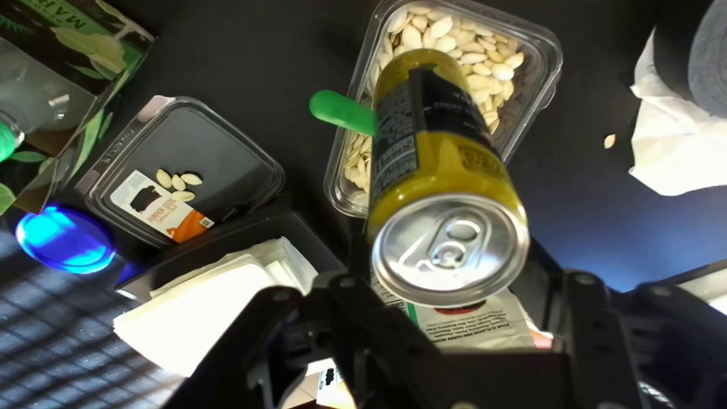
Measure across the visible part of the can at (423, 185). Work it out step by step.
Physical span ≈ 5.1 cm
Endpoints: (368, 210), (497, 152)
Span in the image = √((497 − 368)² + (210 − 152)²) = 141 px
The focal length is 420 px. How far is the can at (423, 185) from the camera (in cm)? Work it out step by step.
Depth = focal length × physical span ÷ span in the image = 420 × 5.1 ÷ 141 = 15.2 cm
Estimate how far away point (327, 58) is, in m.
0.345
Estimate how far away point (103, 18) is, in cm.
29.2
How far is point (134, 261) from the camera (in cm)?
46.1
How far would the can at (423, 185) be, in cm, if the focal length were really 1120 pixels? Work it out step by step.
Depth = focal length × physical span ÷ span in the image = 1120 × 5.1 ÷ 141 = 40.5 cm
